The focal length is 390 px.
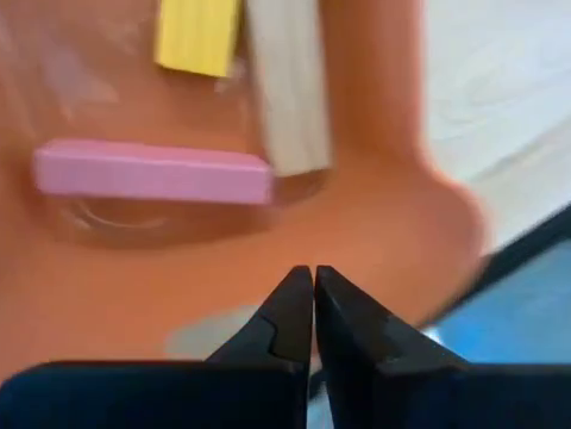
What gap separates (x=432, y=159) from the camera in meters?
0.192

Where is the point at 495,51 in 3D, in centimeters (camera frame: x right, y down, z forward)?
(9.6, -7.4, 17.7)

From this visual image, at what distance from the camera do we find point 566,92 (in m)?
0.196

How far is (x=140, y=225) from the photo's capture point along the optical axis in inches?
6.79

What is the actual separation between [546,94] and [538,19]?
0.037 m

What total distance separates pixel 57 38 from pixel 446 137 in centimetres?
17.2

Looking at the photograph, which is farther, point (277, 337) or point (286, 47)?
point (286, 47)

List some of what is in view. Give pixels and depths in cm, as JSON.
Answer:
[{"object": "natural wood bar", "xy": [289, 88], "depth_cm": 15.9}, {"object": "yellow block", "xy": [199, 35], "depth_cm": 14.3}, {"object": "pink bar", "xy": [150, 175], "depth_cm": 15.1}]

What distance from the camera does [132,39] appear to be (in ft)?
0.476

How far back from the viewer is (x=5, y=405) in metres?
0.035

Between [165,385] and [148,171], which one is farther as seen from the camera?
[148,171]

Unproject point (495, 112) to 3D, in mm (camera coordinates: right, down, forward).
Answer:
(103, -50, 190)

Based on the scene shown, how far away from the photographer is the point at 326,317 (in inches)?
3.41

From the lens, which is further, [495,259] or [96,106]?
[495,259]

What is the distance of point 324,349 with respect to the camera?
8.9 centimetres

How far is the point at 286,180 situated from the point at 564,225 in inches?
7.01

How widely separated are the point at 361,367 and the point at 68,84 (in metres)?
0.149

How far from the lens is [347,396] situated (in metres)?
0.073
